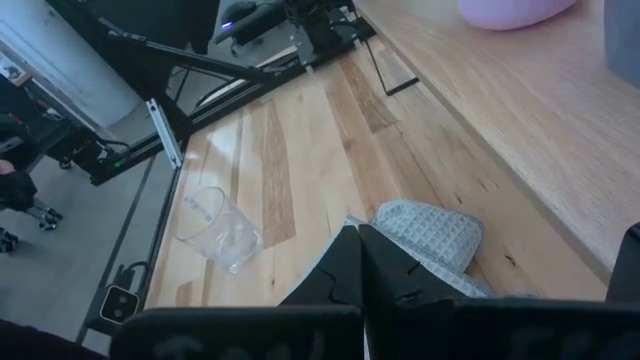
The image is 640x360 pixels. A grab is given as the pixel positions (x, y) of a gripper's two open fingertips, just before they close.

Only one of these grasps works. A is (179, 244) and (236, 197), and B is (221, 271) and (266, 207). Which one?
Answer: A

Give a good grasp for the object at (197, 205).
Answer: [[186, 255], [233, 196]]

